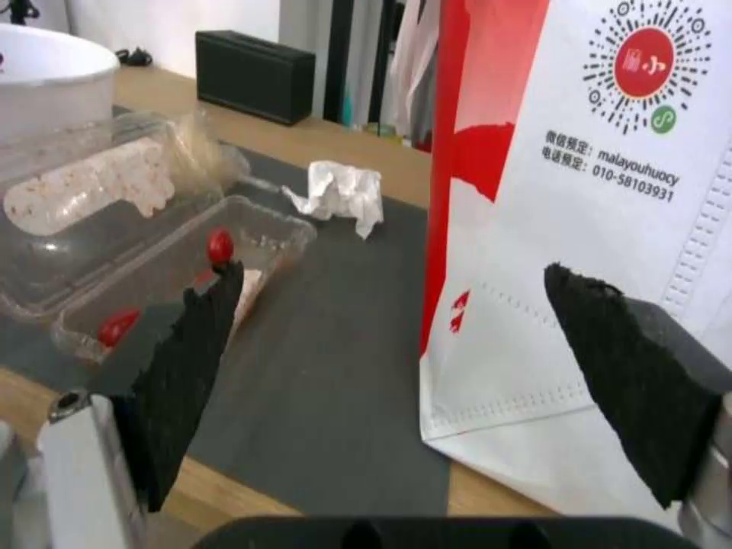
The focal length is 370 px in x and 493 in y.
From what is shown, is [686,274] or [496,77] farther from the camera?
[496,77]

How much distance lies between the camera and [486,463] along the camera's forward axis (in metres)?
0.24

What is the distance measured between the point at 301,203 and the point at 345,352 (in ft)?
0.58

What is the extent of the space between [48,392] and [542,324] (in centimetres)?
29.3

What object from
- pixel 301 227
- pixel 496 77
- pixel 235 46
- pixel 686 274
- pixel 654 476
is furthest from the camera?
pixel 235 46

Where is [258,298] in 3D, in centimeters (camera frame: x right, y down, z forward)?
(-9.6, 1.5, 32.6)

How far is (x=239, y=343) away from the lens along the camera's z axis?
0.939 feet

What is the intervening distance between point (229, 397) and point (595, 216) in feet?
0.76

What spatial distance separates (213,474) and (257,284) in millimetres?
128

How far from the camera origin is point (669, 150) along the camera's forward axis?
16.4 cm

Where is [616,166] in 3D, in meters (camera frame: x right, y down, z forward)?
(0.115, -0.038, 0.173)

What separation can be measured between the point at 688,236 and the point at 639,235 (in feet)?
0.06

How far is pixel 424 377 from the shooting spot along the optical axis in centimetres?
26.8

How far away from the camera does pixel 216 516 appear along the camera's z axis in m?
0.20

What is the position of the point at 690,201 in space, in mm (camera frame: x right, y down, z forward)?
(142, -24, 164)

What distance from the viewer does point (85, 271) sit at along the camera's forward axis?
30.3 centimetres

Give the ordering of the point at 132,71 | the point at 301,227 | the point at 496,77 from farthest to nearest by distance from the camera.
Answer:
the point at 132,71 > the point at 301,227 > the point at 496,77

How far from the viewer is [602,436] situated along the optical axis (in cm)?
20.1

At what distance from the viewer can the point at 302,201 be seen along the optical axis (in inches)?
17.14

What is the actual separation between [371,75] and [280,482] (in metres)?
1.31

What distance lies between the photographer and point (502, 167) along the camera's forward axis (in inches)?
7.81

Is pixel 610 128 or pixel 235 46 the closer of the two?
pixel 610 128

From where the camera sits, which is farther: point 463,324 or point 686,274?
point 463,324
